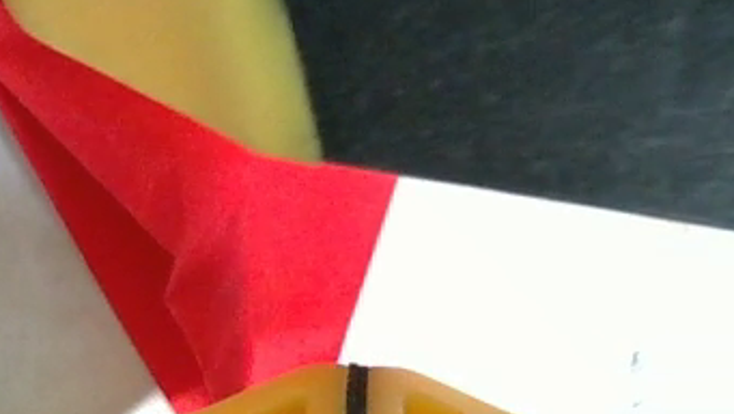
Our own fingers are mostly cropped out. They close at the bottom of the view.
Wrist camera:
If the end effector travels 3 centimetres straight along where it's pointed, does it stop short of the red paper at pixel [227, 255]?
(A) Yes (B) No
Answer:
(B)
